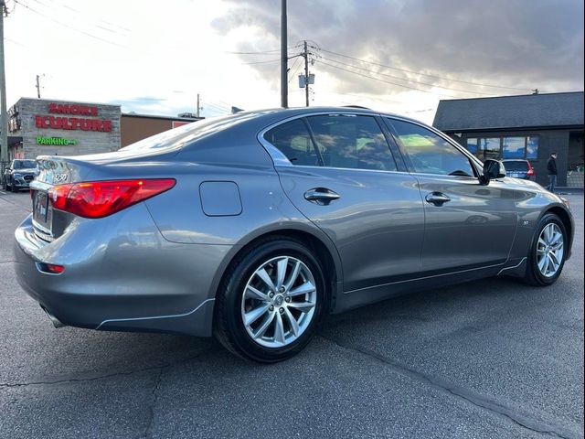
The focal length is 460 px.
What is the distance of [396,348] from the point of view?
3.15m

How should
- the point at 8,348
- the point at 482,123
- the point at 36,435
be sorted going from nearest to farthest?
the point at 36,435, the point at 8,348, the point at 482,123

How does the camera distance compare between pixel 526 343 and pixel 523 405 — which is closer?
pixel 523 405

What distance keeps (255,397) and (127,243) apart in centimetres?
108

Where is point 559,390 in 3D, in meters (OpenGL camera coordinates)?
(1.52, -0.97, -2.62)

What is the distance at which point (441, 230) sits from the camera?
363 centimetres

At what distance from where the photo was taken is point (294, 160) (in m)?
3.06

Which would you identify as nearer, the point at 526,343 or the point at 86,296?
the point at 86,296

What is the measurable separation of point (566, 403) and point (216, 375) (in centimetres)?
195

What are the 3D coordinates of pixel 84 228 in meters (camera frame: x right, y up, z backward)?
(-1.07, -0.04, -2.36)

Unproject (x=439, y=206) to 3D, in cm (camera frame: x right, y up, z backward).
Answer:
(116, 10, -364)

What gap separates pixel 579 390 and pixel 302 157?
2159 mm

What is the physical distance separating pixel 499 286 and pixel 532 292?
0.31 meters

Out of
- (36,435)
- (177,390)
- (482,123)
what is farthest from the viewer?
(482,123)

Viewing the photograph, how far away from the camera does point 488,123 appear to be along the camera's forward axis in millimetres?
27219

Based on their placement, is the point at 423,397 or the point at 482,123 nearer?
the point at 423,397

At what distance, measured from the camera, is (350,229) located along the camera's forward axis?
3102 millimetres

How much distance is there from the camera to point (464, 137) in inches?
1104

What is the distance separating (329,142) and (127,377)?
2.03m

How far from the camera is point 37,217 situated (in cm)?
295

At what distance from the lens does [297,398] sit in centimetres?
252

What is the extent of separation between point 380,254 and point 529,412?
4.31ft

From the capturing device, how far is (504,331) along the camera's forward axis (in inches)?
137
